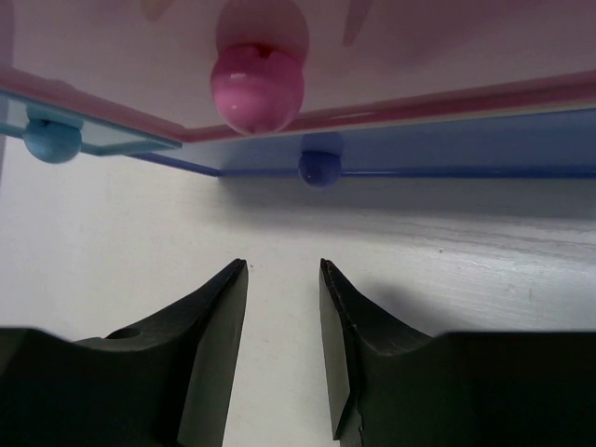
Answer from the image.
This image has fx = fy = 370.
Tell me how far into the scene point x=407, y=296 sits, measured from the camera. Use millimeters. around 169 millimeters
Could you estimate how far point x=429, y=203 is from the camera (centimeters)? around 16.7 centimeters
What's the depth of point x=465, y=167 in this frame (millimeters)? around 147 millimeters
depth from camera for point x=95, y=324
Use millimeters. around 351 millimeters
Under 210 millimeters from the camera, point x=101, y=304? no
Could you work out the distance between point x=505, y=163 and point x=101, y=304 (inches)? around 13.9 inches
